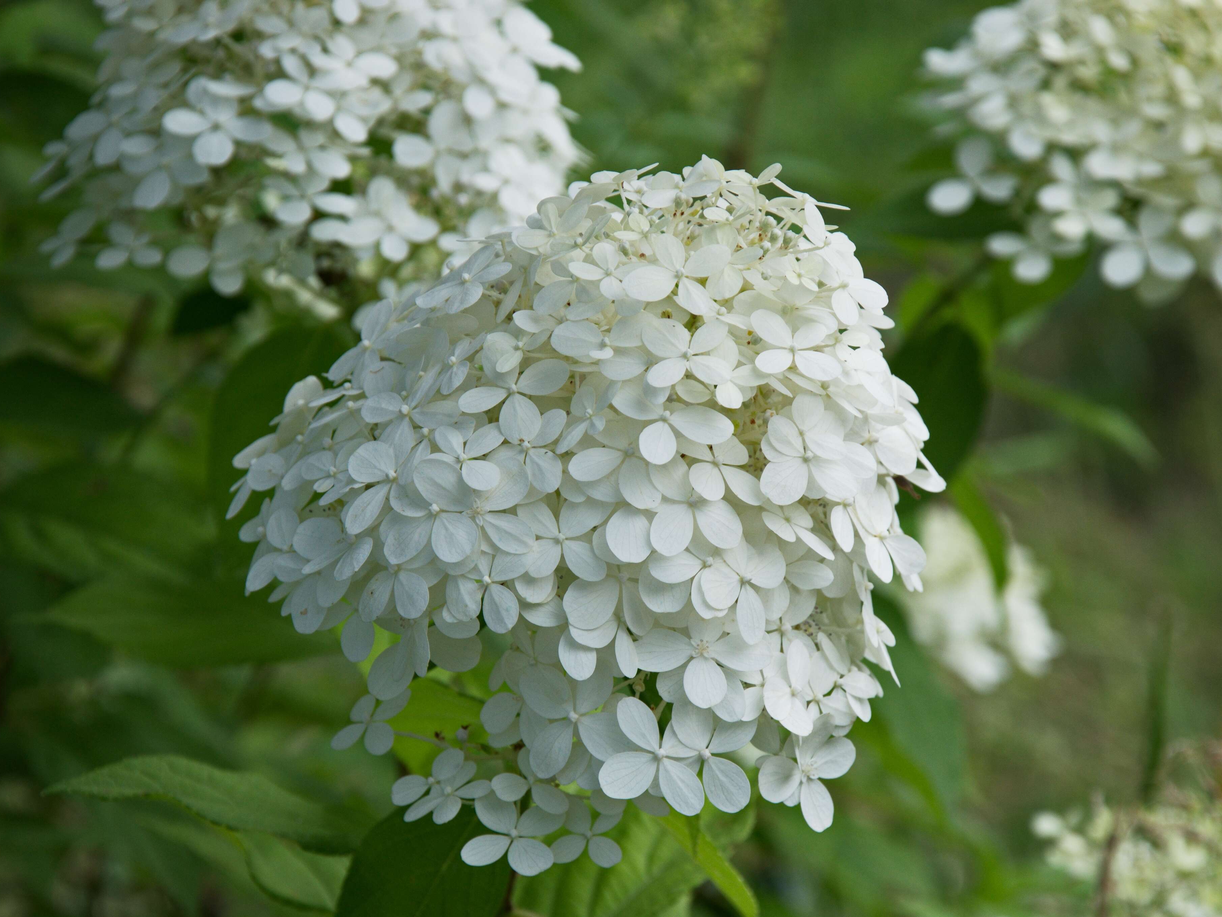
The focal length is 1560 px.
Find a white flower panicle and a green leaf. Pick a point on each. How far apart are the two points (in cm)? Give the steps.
White flower panicle: pixel (612, 505), depth: about 38.7 cm
Green leaf: pixel (222, 799), depth: about 41.9 cm
Gap across the image: about 13.2 cm
Depth gap = 41.9 - 38.7 = 3.2 cm
Straight-line distance = sqrt(gap across the image^2 + depth gap^2) = sqrt(13.2^2 + 3.2^2) = 13.6 cm
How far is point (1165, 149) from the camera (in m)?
0.587
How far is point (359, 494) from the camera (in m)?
0.401
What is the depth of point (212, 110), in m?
0.518
